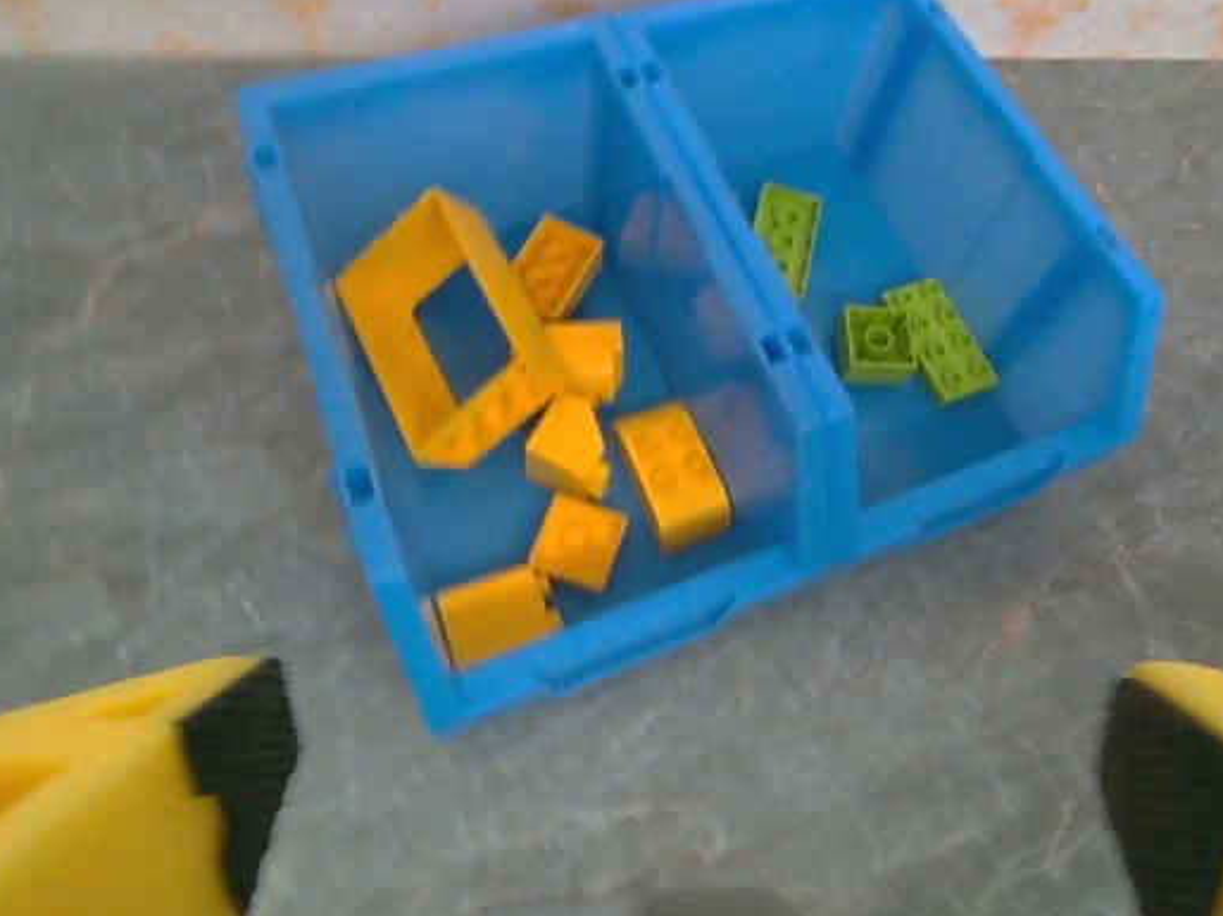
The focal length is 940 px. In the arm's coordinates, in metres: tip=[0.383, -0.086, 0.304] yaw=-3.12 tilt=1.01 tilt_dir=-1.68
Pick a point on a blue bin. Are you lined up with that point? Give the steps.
Blue bin: at (641, 127)
Where the gripper would land if it went straight down: (560, 859)
Offset right in the image: about 0.009 m
Offset up in the image: about 0.249 m
Image right, in the arm's axes = (cos(yaw), sin(yaw)) = (cos(-3.12), sin(-3.12)) = (-1.000, -0.022)
Image up, in the arm's axes = (-sin(yaw), cos(yaw)) = (0.022, -1.000)
Move = offset right * image right + offset up * image up = 0.009 * (-1.000, -0.022) + 0.249 * (0.022, -1.000) = (-0.004, -0.249) m
Goal = tip + move = (0.383, -0.086) + (-0.004, -0.249) = (0.379, -0.335) m
Length of the move = sqrt((-0.004)^2 + (-0.249)^2) = 0.249 m
Lined up (within 0.02 m)? 0.249 >= 0.02, so no
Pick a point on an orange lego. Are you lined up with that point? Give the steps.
Orange lego: at (674, 467)
Where the gripper would land if it went straight down: (560, 859)
Offset right in the image: about 0.037 m
Offset up in the image: about 0.146 m
Image right, in the arm's axes = (cos(yaw), sin(yaw)) = (cos(-3.12), sin(-3.12)) = (-1.000, -0.022)
Image up, in the arm's axes = (-sin(yaw), cos(yaw)) = (0.022, -1.000)
Move = offset right * image right + offset up * image up = 0.037 * (-1.000, -0.022) + 0.146 * (0.022, -1.000) = (-0.034, -0.147) m
Goal = tip + move = (0.383, -0.086) + (-0.034, -0.147) = (0.349, -0.233) m
Length of the move = sqrt((-0.034)^2 + (-0.147)^2) = 0.151 m
Lined up (within 0.02 m)? 0.151 >= 0.02, so no
